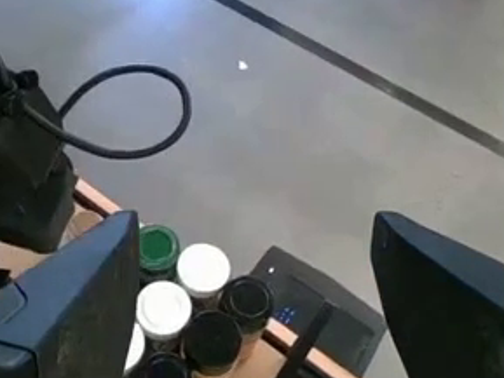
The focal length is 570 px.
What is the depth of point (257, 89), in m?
1.994
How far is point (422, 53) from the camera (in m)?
2.242
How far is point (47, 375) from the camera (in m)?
0.061
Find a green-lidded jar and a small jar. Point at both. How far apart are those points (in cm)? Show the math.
Green-lidded jar: pixel (157, 237), depth ≈ 49.0 cm
Small jar: pixel (163, 298), depth ≈ 44.9 cm
Offset in the image plane ≈ 4.2 cm
Depth offset = 49.0 − 44.9 = 4.1 cm
Distance = √(offset in the image plane² + depth offset²) = √(4.2² + 4.1²) = 5.9 cm
